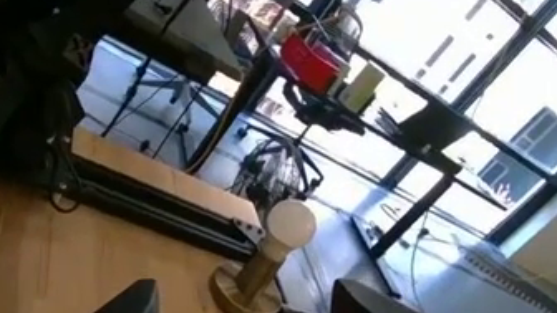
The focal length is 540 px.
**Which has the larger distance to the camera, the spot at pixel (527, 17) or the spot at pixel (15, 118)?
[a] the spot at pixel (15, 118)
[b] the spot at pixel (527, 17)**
b

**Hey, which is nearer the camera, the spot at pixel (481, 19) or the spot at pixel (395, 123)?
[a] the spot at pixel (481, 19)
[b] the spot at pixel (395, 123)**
b

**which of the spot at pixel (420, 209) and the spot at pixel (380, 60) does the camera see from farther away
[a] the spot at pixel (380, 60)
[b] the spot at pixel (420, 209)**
a

